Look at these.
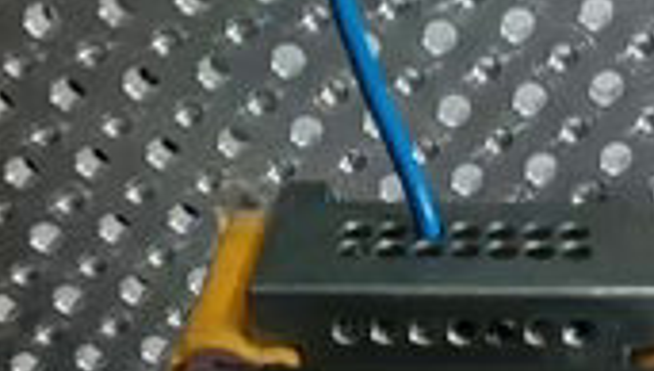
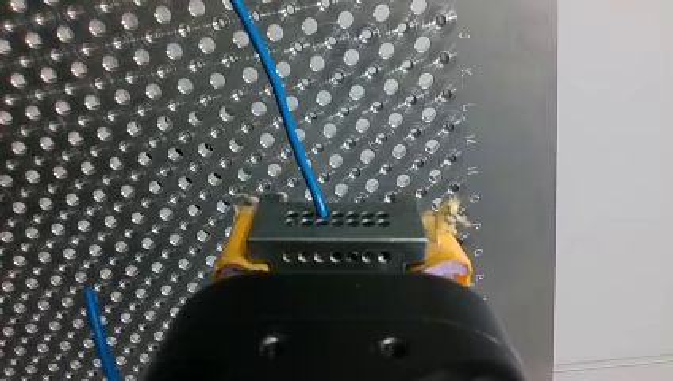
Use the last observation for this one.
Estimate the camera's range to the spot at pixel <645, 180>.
about 0.323 m
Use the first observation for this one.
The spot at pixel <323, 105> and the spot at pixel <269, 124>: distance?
about 0.016 m
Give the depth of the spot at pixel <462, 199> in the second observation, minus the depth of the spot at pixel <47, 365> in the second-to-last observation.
-0.048 m
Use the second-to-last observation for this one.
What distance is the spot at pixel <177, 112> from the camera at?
about 0.313 m
